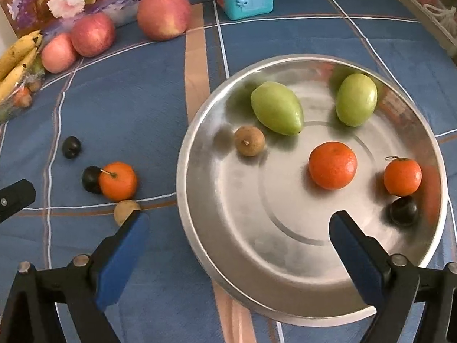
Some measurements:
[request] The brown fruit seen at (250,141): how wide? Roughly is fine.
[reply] 1 inch
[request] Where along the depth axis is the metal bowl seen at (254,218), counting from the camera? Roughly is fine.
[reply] 7 inches
